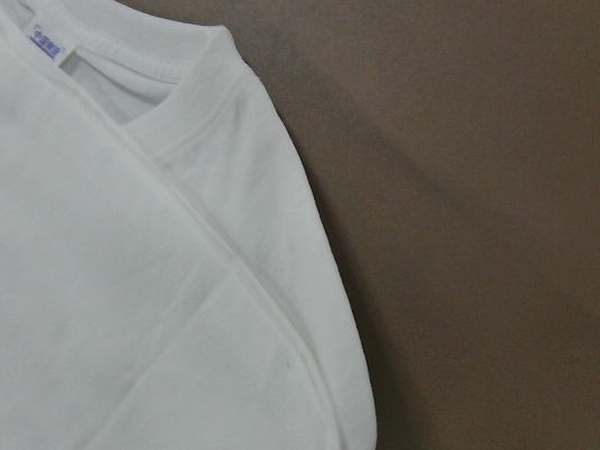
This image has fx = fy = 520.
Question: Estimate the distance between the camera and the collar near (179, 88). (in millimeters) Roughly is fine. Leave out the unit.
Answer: 231

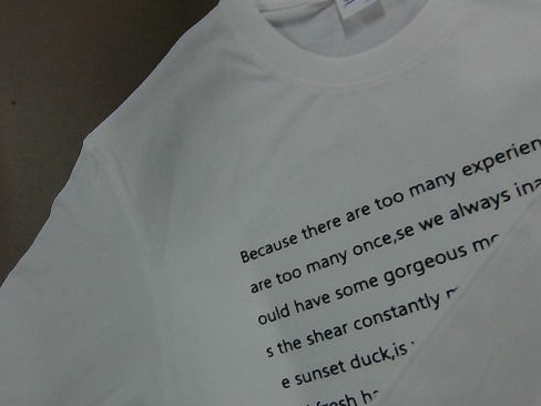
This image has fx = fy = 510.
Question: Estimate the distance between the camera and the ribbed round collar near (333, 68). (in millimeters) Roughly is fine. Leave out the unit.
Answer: 354

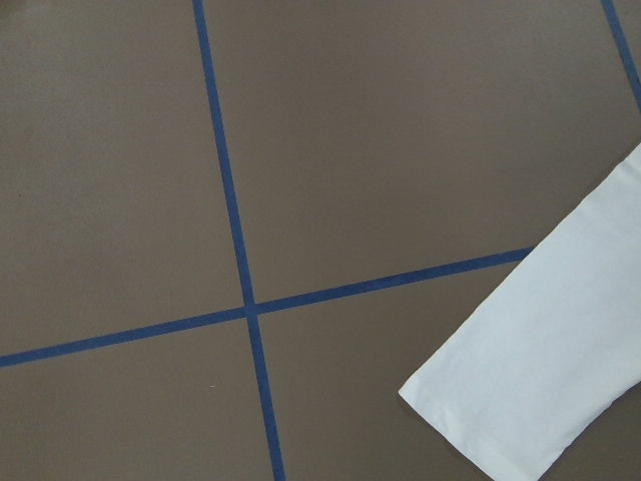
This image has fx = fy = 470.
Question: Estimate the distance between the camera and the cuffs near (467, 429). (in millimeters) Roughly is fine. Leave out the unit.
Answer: 400

